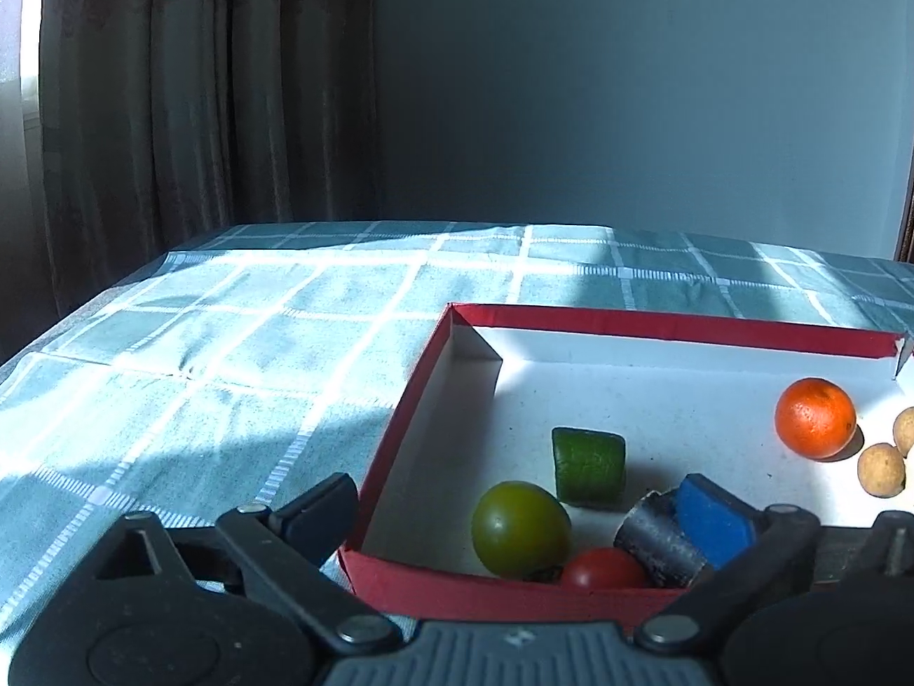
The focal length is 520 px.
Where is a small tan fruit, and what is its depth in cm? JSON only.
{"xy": [882, 472], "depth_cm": 20.2}
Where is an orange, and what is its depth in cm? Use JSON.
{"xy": [815, 415], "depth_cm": 22.3}
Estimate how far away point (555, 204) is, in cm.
114.9
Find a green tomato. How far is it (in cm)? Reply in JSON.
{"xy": [519, 526], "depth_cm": 16.4}
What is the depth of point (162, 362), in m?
0.296
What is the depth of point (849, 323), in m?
0.391
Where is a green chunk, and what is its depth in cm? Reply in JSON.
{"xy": [589, 459], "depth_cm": 19.8}
